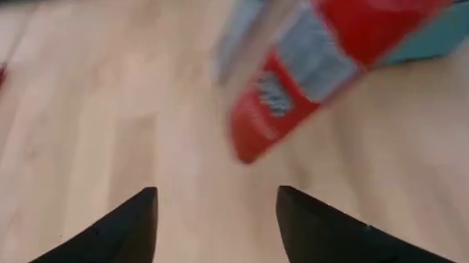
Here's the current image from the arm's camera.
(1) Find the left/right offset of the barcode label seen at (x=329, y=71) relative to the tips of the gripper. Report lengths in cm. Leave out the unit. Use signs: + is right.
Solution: 4.8
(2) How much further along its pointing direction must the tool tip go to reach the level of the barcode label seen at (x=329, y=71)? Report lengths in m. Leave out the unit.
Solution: 0.038
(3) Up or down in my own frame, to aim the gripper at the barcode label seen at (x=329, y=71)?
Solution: up
